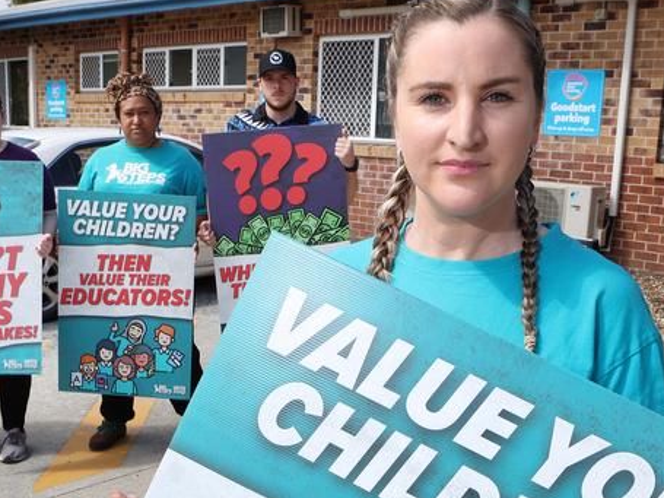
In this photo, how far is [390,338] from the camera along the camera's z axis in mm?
1159

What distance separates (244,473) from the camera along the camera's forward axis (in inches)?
47.3

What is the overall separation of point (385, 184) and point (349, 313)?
8.28 meters

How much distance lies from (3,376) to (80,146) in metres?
2.95

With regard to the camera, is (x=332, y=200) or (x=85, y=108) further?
(x=85, y=108)

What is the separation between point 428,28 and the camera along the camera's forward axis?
1.17 m

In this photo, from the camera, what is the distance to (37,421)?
4.34 m

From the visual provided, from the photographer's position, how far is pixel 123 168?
3.87 m

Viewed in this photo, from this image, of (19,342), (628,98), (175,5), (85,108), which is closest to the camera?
(19,342)

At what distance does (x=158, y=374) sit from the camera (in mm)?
3884

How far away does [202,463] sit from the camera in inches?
48.0

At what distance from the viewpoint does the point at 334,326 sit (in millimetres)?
1182

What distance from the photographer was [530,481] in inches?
43.6

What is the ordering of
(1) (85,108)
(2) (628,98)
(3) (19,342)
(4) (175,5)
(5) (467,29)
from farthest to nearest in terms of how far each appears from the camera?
(1) (85,108)
(4) (175,5)
(2) (628,98)
(3) (19,342)
(5) (467,29)

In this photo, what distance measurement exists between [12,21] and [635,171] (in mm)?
11188

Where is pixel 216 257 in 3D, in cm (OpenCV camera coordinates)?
(-57, 4, 373)

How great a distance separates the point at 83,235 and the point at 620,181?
19.1ft

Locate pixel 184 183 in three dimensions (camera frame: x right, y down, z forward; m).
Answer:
(-0.76, -0.34, 3.90)

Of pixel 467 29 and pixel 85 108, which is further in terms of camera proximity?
pixel 85 108

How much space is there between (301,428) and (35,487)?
2.83m

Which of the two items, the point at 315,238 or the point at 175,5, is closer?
the point at 315,238

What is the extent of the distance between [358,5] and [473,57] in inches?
343

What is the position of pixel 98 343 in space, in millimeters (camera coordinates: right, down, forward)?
(-1194, 485, 3845)
